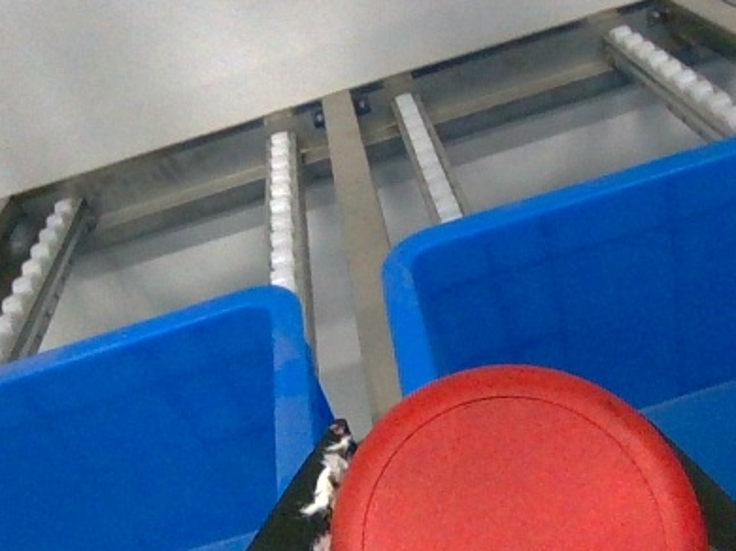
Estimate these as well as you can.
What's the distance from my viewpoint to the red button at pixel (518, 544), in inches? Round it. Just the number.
3
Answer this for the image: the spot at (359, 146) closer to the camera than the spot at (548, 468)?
Nope.
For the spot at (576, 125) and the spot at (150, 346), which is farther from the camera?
spot at (576, 125)
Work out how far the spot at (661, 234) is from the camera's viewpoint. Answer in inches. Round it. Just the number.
15
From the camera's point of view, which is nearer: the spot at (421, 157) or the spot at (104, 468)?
spot at (104, 468)
